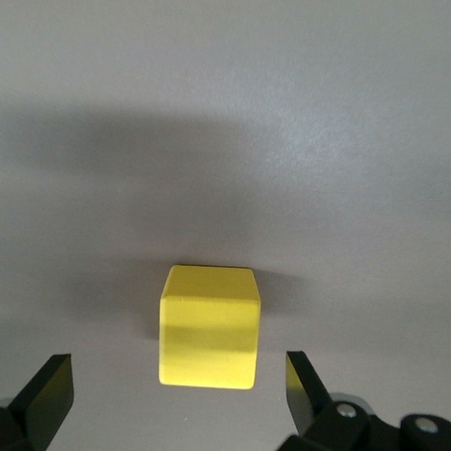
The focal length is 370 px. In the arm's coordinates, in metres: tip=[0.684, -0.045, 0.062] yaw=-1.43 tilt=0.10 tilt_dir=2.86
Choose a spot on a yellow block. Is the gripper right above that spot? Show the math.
Yellow block: at (210, 303)
Where the gripper would land: (183, 338)
Gap right in the image ≈ 0.014 m
Gap up in the image ≈ 0.018 m
Image right, in the arm's axes = (cos(yaw), sin(yaw)) = (cos(-1.43), sin(-1.43)) = (0.140, -0.990)
Image up, in the arm's axes = (-sin(yaw), cos(yaw)) = (0.990, 0.140)
Move = gap right · image right + gap up · image up = 0.014 · (0.140, -0.990) + 0.018 · (0.990, 0.140) = (0.020, -0.011) m
Goal = tip + move = (0.684, -0.045) + (0.020, -0.011) = (0.704, -0.056) m
Distance to move = √(0.020² + (-0.011)²) = 0.023 m
Lined up (within 0.02 m)? 0.023 ≥ 0.02, so no
